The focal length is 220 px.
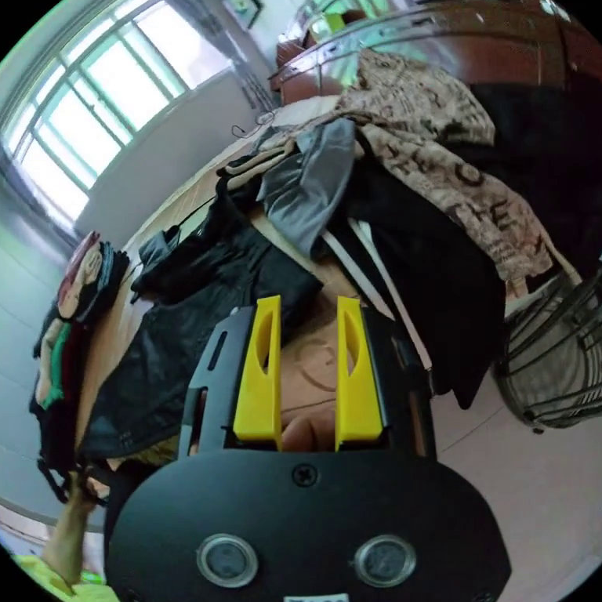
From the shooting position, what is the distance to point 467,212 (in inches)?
8.02

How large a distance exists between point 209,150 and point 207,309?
1.756 meters

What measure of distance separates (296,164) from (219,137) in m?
1.604

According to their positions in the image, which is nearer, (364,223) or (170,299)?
(364,223)

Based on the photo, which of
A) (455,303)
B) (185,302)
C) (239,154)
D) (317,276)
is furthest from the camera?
(239,154)

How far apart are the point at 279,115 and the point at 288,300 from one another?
1.518 m

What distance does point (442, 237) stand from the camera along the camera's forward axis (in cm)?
22.4

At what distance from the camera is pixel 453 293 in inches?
8.62

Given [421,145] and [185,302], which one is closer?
[421,145]

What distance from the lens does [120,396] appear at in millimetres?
423

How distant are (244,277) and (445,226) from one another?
0.310 metres

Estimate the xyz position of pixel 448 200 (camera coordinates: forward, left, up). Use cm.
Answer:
(22.1, -18.1, 12.8)

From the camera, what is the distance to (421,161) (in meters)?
0.255

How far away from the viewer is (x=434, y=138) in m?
0.298

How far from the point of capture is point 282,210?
0.396 metres

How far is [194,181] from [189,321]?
53.18 inches

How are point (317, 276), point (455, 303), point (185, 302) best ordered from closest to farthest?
point (455, 303) < point (317, 276) < point (185, 302)

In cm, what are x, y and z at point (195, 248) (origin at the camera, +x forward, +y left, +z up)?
(48.5, 25.0, 12.7)

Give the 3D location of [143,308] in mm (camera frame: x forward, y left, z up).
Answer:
(612, 508, -18)

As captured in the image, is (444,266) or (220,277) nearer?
(444,266)

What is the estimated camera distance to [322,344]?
0.264 meters

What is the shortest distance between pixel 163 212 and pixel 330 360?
1.597 metres

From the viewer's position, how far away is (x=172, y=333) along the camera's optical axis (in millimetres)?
404
